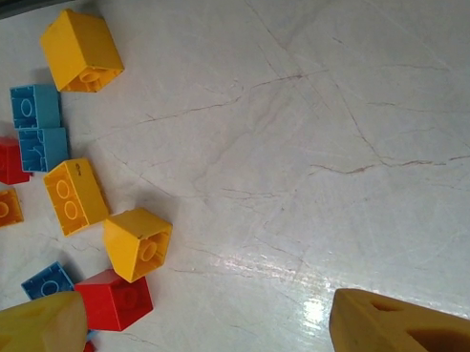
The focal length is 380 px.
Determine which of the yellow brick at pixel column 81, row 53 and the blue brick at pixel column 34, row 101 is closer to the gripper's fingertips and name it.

the yellow brick

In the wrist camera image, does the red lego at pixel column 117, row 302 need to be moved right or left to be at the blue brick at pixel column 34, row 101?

left

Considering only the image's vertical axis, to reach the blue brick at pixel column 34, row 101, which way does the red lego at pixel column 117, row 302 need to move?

up

